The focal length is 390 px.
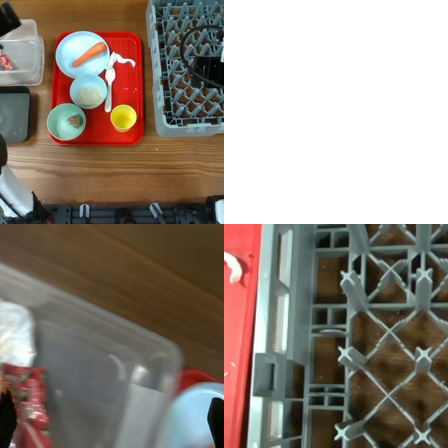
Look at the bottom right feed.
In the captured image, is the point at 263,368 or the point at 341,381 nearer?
the point at 263,368

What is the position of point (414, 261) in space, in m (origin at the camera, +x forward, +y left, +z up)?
(0.340, -0.069, 0.065)

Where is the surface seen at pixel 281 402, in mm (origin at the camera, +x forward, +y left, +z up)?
(286, 40, -50)

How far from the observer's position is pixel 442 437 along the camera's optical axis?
316 mm

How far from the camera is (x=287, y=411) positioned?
0.303m

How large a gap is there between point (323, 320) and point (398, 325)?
0.069 meters

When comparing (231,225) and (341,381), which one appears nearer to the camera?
(341,381)

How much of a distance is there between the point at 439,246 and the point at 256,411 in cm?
20.8

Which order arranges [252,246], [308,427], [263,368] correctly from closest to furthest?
1. [263,368]
2. [308,427]
3. [252,246]

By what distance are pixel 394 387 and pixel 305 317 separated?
0.098 metres

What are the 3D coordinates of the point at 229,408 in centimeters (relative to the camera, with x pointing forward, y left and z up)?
(36.0, 10.0, -6.8)

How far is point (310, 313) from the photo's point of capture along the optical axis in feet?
1.140

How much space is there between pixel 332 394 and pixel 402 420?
64 mm

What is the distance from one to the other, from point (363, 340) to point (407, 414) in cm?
7.4

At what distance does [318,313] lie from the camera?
354 mm

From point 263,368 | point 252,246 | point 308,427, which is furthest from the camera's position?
point 252,246

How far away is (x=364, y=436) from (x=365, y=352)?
0.073 metres

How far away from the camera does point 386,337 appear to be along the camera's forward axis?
0.333 m

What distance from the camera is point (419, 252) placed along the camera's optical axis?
1.109 ft

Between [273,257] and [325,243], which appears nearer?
[273,257]

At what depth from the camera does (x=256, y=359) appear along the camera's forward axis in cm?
26.0

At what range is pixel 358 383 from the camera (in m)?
0.335

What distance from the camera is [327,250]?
35.3 cm
